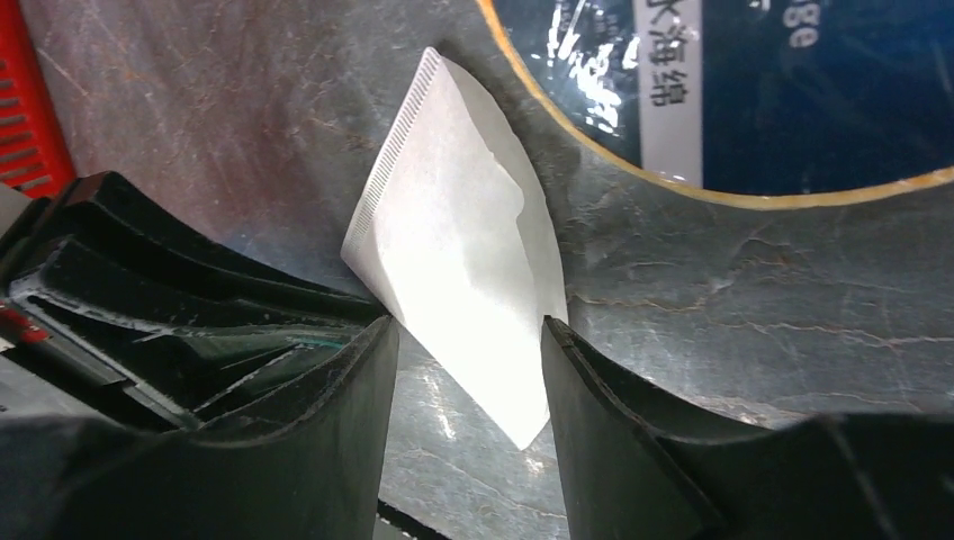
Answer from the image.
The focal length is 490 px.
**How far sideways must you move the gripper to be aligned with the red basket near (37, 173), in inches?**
left: 13.9

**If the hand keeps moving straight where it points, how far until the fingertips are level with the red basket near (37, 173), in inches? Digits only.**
9.1

